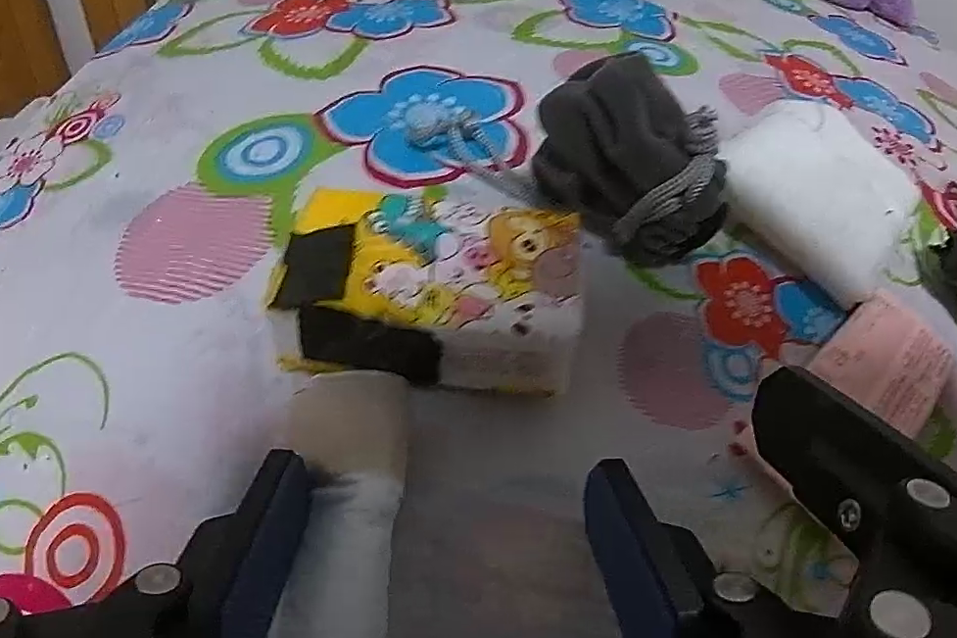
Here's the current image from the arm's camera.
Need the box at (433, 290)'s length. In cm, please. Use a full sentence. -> The actual length of the box at (433, 290) is close to 7.3 cm.
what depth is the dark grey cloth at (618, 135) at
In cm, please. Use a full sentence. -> From the viewpoint of this photo, the dark grey cloth at (618, 135) is 15.3 cm away.
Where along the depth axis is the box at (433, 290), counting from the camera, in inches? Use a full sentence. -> Seen from the camera, the box at (433, 290) lies at a depth of 5.5 in.
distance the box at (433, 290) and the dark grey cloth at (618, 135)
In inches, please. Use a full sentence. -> The dark grey cloth at (618, 135) lies at a distance from the box at (433, 290) of about 2.6 in.
